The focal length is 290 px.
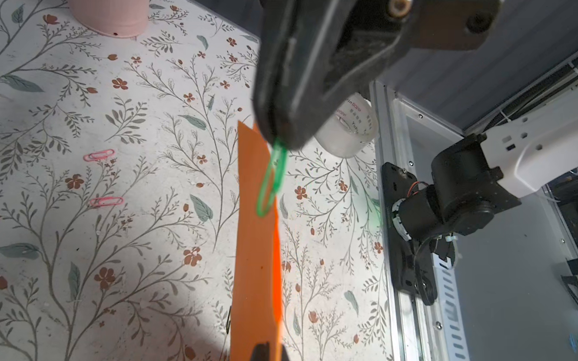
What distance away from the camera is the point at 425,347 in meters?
0.37

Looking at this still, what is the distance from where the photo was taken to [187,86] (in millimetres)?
379

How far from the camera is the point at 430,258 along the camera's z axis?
1.440ft

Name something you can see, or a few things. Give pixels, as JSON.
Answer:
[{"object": "green paperclip", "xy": [272, 178]}]

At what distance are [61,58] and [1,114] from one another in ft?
0.29

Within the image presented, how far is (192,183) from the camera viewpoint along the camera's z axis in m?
0.32

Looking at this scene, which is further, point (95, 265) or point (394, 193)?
point (394, 193)

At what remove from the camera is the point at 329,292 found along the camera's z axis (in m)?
0.34

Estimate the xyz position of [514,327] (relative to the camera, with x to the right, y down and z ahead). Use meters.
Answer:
(0.343, 0.212, 0.469)

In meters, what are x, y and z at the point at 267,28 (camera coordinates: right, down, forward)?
(-0.005, -0.033, 0.070)

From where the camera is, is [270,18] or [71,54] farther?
[71,54]

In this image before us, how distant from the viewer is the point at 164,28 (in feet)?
1.34

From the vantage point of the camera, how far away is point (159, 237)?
0.27 m

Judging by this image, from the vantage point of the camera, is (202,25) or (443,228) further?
(202,25)

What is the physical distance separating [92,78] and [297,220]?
28.2 centimetres

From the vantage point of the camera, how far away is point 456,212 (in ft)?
1.20

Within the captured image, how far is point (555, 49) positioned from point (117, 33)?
28.34 inches

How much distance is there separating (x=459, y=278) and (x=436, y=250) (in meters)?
0.05
